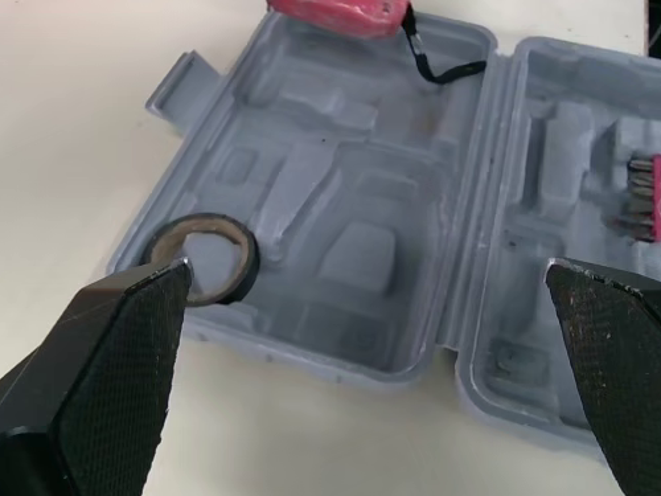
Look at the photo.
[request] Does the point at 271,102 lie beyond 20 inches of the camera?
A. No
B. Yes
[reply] A
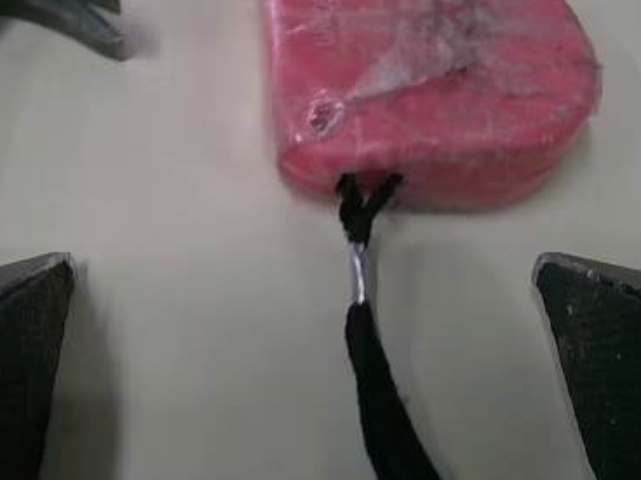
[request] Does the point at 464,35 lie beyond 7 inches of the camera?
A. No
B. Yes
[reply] A
